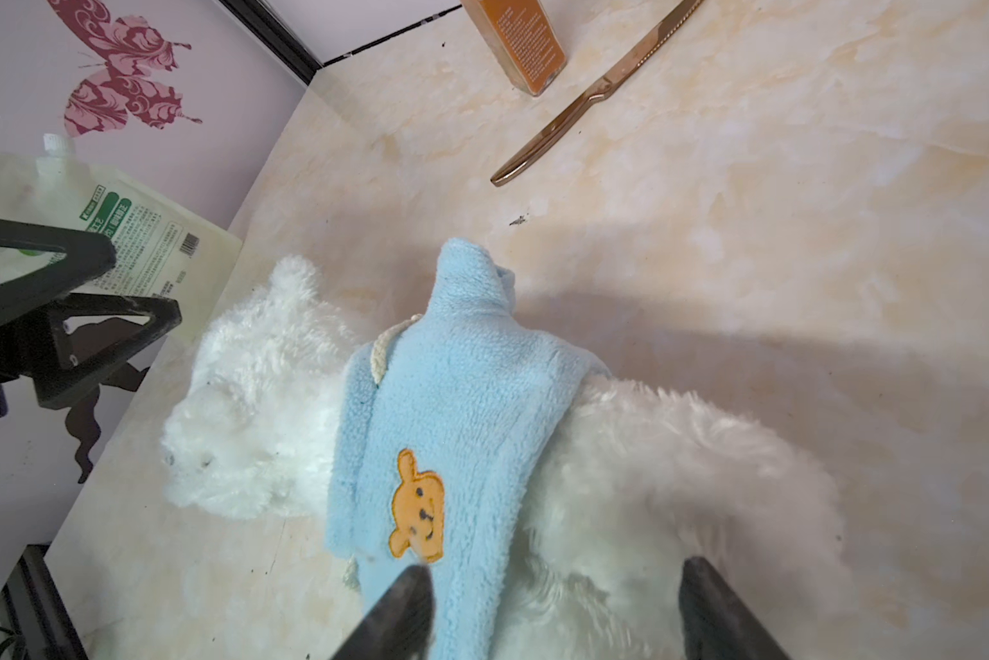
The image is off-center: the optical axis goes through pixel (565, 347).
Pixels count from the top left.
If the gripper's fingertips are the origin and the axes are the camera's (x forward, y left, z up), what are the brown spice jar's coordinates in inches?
(8.5, 1.4, 10.8)
